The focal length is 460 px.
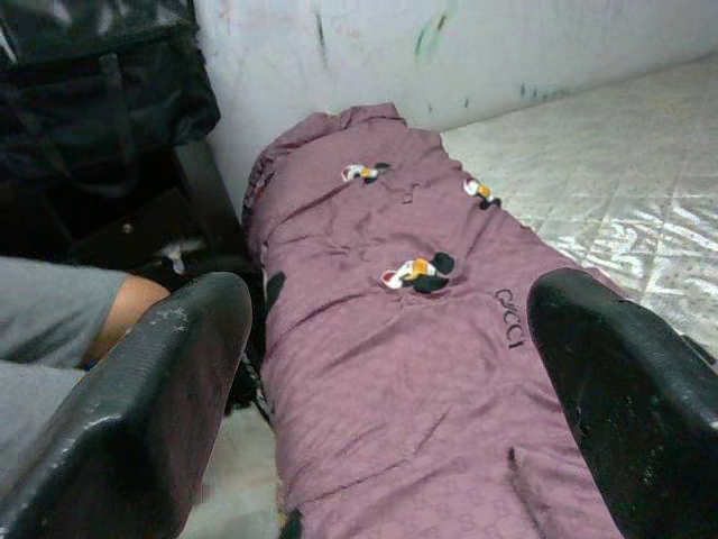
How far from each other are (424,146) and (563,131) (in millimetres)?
370

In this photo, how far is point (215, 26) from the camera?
1180 mm

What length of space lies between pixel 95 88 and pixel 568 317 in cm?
98.8

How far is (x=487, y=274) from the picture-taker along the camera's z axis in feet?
2.260

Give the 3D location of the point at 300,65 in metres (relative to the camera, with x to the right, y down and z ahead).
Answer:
(-0.169, -0.560, 1.260)

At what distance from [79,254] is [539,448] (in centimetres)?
98.0

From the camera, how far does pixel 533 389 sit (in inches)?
19.64

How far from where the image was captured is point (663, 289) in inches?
24.52

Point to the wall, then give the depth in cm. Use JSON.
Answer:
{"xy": [449, 44], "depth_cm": 131.8}

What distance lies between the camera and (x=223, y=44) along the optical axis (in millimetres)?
1201

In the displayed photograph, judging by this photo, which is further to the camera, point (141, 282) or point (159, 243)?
point (159, 243)

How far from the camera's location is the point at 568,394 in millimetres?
85

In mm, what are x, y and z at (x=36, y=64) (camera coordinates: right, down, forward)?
(-570, -358, 802)

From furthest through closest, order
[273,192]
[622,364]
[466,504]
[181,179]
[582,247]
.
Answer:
[273,192]
[181,179]
[582,247]
[466,504]
[622,364]

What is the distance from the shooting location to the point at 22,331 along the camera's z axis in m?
0.593

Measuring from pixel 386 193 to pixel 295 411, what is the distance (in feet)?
1.889

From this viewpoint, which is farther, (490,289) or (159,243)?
(159,243)

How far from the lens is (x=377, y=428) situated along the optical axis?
50.5 centimetres
